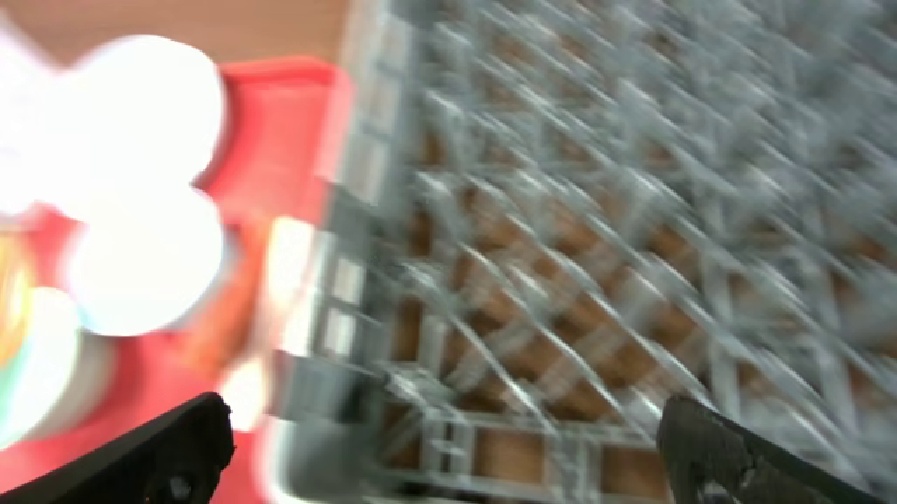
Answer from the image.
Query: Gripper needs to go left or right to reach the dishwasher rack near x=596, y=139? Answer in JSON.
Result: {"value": "right"}
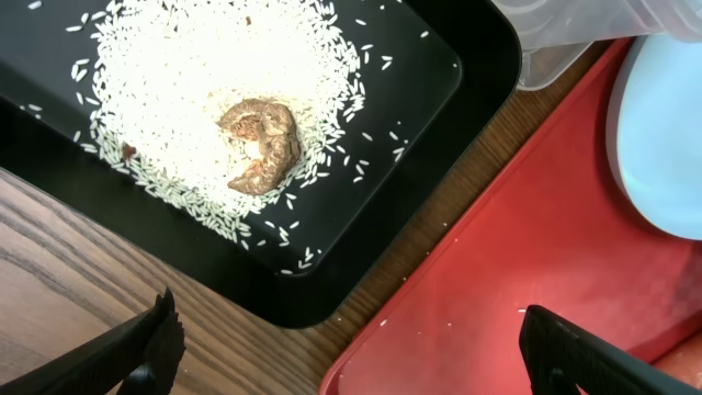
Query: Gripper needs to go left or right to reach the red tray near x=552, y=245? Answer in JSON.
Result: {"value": "right"}
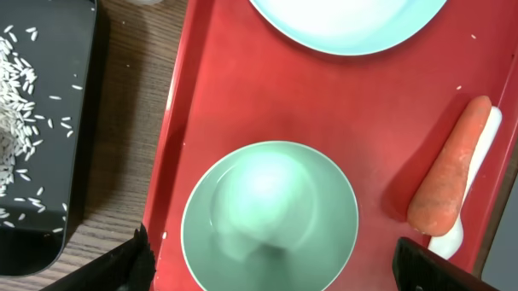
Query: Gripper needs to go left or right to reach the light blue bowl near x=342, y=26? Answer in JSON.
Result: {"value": "right"}
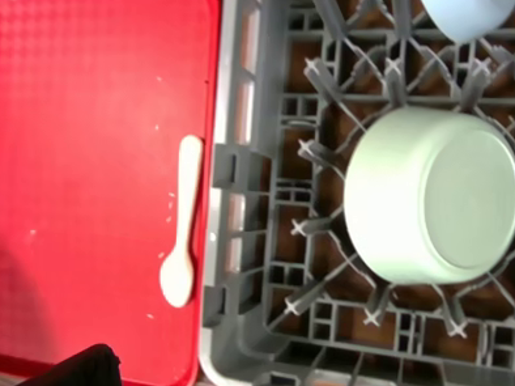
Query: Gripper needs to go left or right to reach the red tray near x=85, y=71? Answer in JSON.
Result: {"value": "left"}
